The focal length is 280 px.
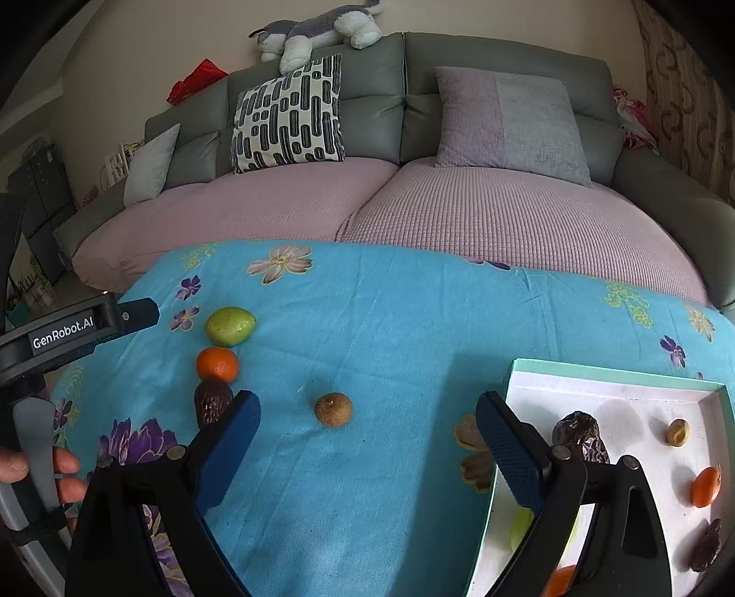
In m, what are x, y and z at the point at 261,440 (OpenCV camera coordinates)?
(-0.077, 0.092, 0.184)

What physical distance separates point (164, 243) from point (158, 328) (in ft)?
1.344

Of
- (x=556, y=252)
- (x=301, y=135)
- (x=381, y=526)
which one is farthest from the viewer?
(x=301, y=135)

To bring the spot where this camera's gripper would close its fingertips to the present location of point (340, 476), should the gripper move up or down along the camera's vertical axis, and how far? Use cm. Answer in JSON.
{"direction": "down", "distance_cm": 6.8}

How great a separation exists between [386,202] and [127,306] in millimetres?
437

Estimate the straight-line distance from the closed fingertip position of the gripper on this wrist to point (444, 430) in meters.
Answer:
0.084

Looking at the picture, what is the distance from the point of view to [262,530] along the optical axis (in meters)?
0.133

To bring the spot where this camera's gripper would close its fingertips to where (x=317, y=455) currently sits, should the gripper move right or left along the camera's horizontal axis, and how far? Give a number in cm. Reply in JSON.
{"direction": "left", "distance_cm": 3.4}

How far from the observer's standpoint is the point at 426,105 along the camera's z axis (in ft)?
2.219

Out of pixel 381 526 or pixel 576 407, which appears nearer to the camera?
pixel 381 526

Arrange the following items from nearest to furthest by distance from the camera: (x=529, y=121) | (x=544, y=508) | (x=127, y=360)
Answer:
1. (x=544, y=508)
2. (x=127, y=360)
3. (x=529, y=121)

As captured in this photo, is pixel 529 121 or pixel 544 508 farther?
pixel 529 121

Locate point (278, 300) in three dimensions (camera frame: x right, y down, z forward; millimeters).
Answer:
(-94, -16, 290)

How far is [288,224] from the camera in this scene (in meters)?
0.461

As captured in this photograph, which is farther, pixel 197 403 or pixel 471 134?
pixel 471 134

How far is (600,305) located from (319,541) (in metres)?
0.341

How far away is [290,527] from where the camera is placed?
0.135 metres

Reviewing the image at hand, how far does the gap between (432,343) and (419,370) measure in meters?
0.029

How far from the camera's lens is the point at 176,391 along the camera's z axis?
0.710ft

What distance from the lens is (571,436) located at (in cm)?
12.7

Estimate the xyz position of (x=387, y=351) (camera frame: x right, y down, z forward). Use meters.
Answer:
(0.018, 0.029, 0.232)

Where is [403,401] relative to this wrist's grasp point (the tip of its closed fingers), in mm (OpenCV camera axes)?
(26, 26, 69)

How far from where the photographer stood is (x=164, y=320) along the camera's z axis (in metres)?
0.286

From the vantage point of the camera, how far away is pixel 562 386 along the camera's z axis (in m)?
0.173

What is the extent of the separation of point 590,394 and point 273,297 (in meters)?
0.320

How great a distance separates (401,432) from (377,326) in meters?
0.100

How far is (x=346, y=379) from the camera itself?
216 mm
